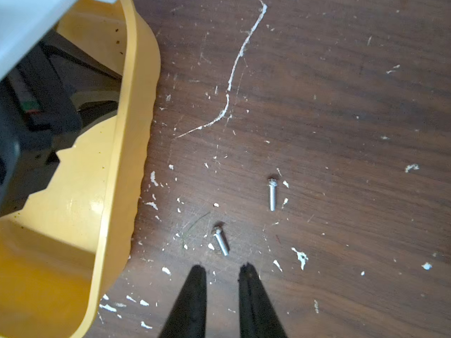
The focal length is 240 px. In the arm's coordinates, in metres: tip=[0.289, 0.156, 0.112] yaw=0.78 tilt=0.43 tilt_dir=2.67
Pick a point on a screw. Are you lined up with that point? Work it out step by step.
Screw: at (271, 181)
Going straight down, the gripper lands at: (237, 204)
Offset right in the picture ≈ 0.027 m
Offset up in the picture ≈ 0.019 m
Picture right, in the arm's axes = (cos(yaw), sin(yaw)) = (cos(0.78), sin(0.78)) = (0.711, 0.703)
Picture up, in the arm's axes = (-sin(yaw), cos(yaw)) = (-0.703, 0.711)
Move = offset right × picture right + offset up × picture up = 0.027 × (0.711, 0.703) + 0.019 × (-0.703, 0.711) = (0.006, 0.032) m
Target = tip + move = (0.289, 0.156) + (0.006, 0.032) = (0.295, 0.188) m
Length of the move = √(0.006² + 0.032²) = 0.033 m
Lined up (within 0.02 m)? 0.033 ≥ 0.02, so no
